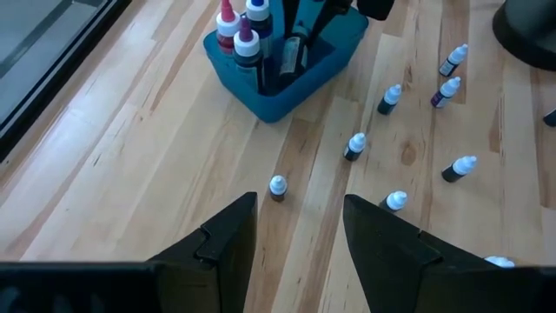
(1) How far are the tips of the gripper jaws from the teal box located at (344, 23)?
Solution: 33.7 cm.
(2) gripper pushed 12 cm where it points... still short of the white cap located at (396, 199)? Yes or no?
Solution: Yes.
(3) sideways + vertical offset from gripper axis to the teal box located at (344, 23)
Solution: Right: 7.4 cm / up: 9.8 cm.
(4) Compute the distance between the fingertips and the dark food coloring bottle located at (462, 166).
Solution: 27.3 cm.
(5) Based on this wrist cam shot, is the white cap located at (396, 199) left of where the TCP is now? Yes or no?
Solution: No.
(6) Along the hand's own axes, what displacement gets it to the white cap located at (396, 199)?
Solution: Right: 10.7 cm / down: 8.0 cm / forward: 15.7 cm.
